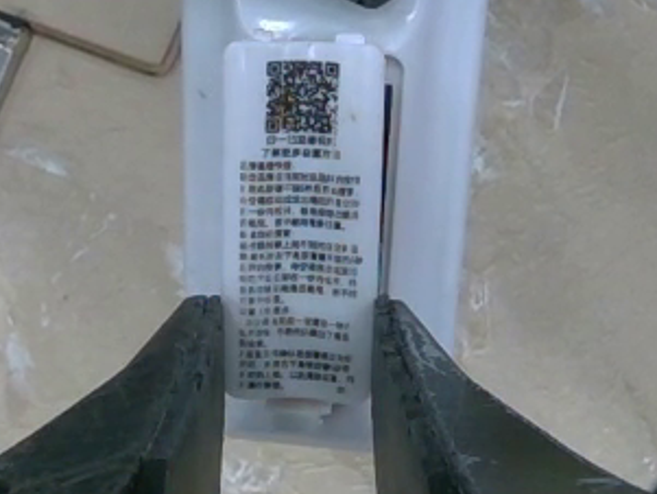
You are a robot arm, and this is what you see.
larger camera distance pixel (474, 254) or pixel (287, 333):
pixel (474, 254)
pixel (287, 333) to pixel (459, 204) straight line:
3.3 cm
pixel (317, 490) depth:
33.0 cm
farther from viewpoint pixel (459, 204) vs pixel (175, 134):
pixel (175, 134)
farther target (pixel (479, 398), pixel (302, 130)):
pixel (302, 130)
